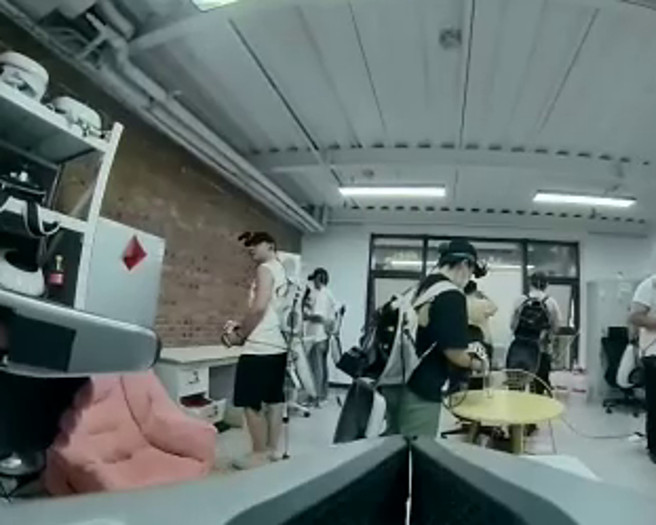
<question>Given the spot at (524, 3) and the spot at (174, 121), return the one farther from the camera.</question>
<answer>The spot at (174, 121)</answer>
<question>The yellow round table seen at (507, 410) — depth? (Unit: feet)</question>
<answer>4.1ft</answer>
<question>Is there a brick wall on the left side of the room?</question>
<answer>Yes, there is a brick wall on the left side of the room.</answer>
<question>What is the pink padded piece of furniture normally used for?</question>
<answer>Sitting on</answer>
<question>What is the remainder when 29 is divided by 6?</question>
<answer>Five</answer>
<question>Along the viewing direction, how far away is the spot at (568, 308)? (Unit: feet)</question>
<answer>12.7ft</answer>
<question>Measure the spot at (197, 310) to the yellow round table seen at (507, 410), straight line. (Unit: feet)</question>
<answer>10.0ft</answer>
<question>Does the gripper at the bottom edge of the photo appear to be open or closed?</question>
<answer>The gripper appears to be closed, as its two dark parts meet with only a thin gap between them.</answer>
